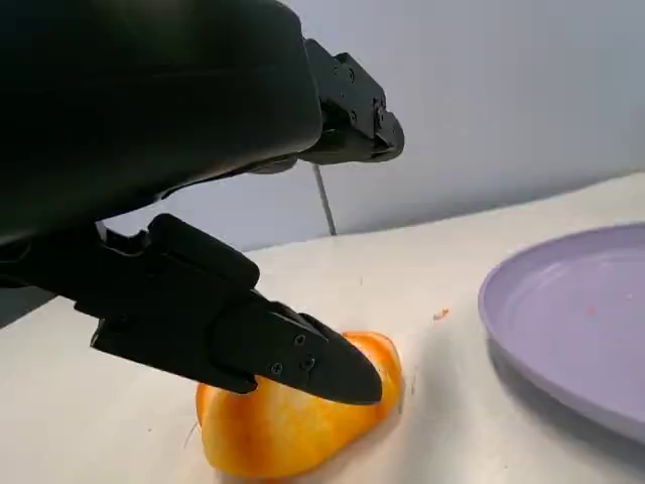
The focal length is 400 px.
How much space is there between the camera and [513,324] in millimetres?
232

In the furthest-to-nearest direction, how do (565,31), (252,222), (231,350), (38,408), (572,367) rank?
(252,222) > (565,31) > (38,408) > (572,367) > (231,350)

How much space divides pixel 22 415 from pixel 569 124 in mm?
572

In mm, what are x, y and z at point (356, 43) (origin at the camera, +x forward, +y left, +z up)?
(429, -31, 218)

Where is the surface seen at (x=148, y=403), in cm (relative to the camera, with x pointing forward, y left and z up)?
(27.4, 12.5, -11.2)

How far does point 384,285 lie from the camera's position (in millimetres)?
346

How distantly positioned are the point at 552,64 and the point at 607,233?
0.237 meters

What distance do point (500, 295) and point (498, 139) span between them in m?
0.256

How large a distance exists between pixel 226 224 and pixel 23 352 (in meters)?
0.273

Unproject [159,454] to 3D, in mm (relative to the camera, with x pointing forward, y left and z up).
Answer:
(222, 95, -119)

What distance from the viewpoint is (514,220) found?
0.400 meters

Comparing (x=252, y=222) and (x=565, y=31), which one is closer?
(x=565, y=31)

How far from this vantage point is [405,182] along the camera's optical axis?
47.7 cm

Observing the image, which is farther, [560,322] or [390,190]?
[390,190]

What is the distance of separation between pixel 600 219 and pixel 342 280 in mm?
235

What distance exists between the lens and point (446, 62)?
1.379ft

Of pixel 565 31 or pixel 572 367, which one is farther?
pixel 565 31

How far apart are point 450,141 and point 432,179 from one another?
48 millimetres

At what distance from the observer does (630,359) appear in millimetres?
183

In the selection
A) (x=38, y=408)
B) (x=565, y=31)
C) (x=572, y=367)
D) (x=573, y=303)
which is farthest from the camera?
(x=565, y=31)

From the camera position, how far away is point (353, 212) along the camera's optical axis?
1.656 ft

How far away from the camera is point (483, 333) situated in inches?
9.78

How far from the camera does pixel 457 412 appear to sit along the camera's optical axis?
19.3 cm
